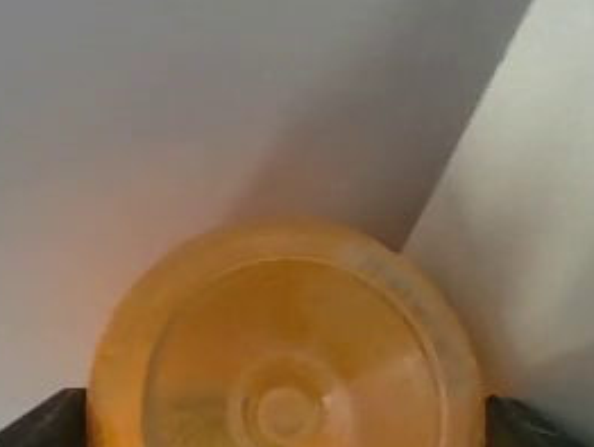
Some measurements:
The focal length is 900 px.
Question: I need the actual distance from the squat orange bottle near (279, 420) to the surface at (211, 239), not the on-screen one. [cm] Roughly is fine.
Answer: 3 centimeters

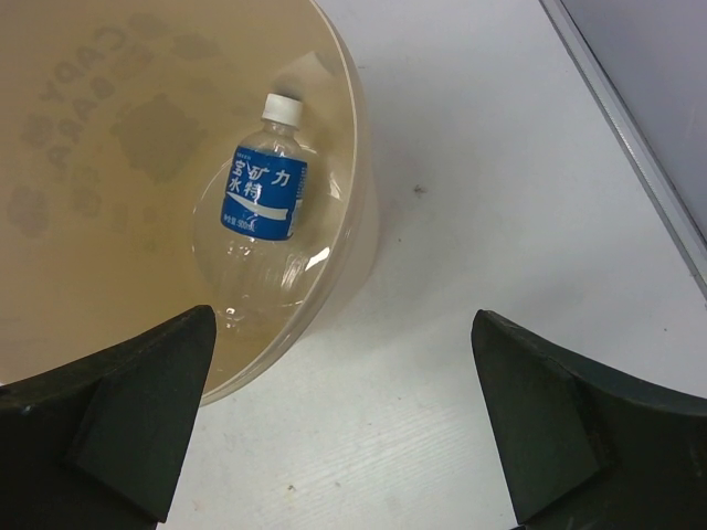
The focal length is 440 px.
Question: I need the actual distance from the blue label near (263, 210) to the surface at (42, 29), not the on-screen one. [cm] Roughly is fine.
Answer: 17 centimeters

